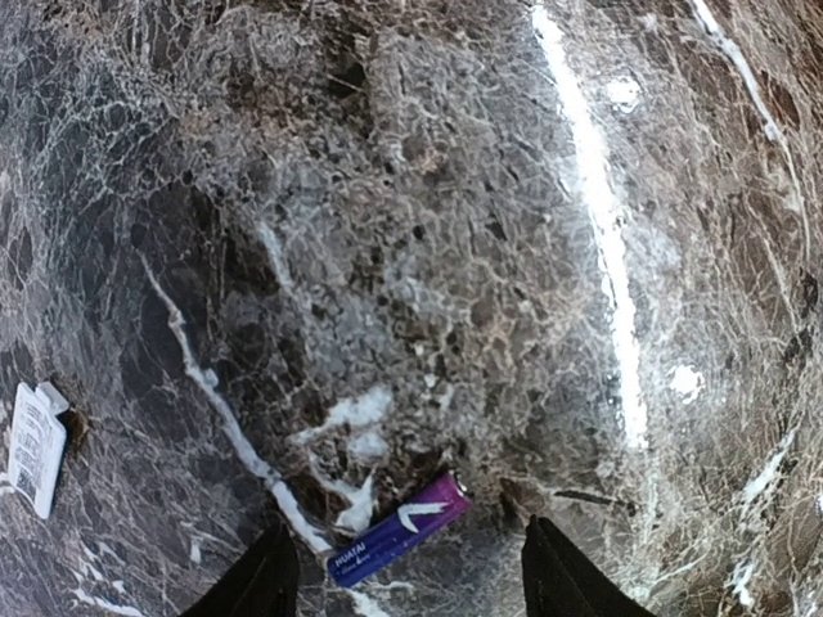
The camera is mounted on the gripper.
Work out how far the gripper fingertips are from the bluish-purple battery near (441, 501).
1.2 cm
